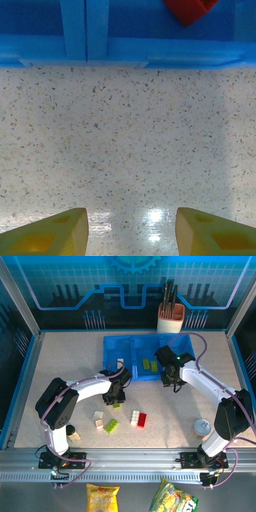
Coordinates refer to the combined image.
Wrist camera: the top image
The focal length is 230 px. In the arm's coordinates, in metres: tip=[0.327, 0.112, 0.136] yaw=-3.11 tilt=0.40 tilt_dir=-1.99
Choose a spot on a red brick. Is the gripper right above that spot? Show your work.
Red brick: at (193, 2)
Going straight down, the gripper lands at: (107, 159)
Gap right in the picture ≈ 0.063 m
Gap up in the picture ≈ 0.123 m
Picture right, in the arm's axes = (cos(yaw), sin(yaw)) = (cos(-3.11), sin(-3.11)) = (-1.000, -0.032)
Picture up, in the arm's axes = (-sin(yaw), cos(yaw)) = (0.032, -1.000)
Move = gap right × picture right + gap up × picture up = 0.063 × (-1.000, -0.032) + 0.123 × (0.032, -1.000) = (-0.059, -0.125) m
New position = tip + move = (0.327, 0.112) + (-0.059, -0.125) = (0.268, -0.013) m
Distance to move = √((-0.059)² + (-0.125)²) = 0.138 m
Lined up (within 0.02 m)? 0.138 ≥ 0.02, so no
